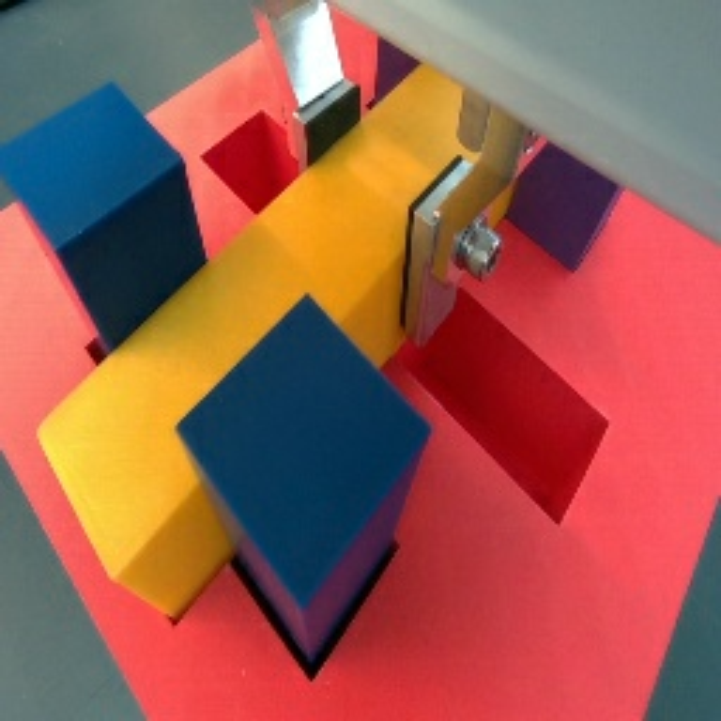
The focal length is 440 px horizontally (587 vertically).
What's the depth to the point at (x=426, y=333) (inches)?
That's 5.2 inches.
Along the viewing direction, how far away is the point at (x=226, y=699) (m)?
Somewhere near 0.102 metres.
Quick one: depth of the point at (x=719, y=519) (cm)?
About 18.5 centimetres.
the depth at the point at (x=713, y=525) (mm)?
Estimated at 184 millimetres.
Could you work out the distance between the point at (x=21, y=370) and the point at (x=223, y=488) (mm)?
About 108 millimetres, straight-line.
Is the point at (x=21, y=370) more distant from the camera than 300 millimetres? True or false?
False
